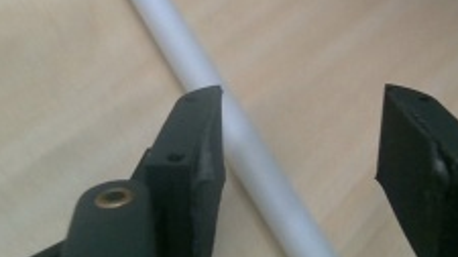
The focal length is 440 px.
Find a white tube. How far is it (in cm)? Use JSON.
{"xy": [294, 229], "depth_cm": 13.1}
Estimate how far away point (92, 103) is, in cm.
13.9
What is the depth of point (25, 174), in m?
0.123
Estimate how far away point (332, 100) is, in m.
0.161
